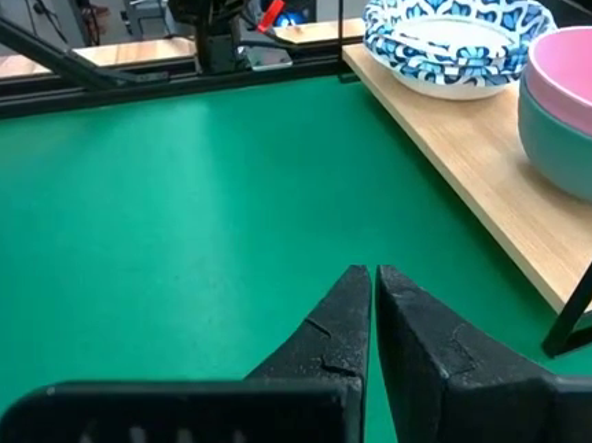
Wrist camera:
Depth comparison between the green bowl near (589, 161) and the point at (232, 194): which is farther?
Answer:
point at (232, 194)
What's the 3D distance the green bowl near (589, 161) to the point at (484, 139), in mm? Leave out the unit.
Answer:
122
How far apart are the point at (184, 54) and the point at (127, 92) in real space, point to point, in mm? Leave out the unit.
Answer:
108
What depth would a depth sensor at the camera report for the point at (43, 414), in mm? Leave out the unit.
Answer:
38
